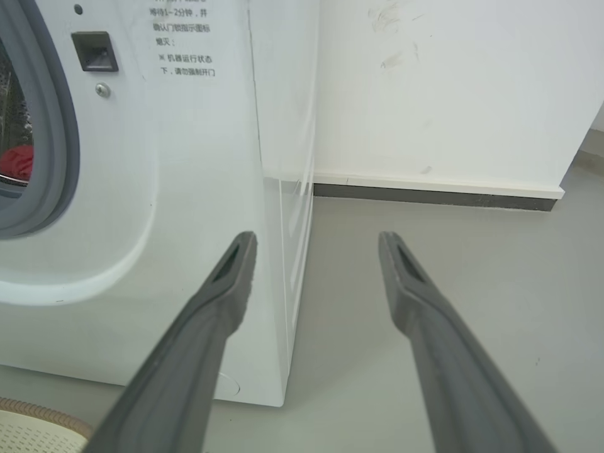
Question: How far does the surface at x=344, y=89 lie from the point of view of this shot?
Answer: 0.730 m

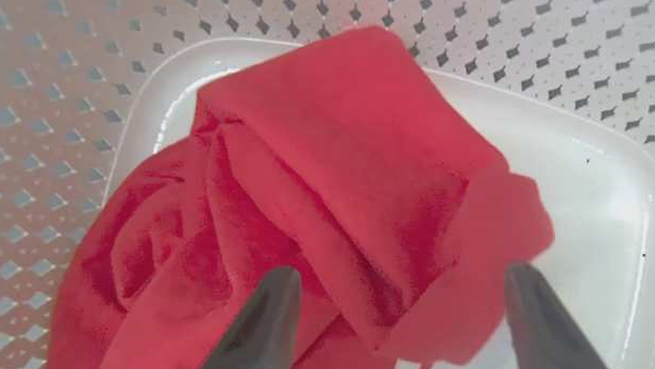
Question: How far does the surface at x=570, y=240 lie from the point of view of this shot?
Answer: 0.245 m

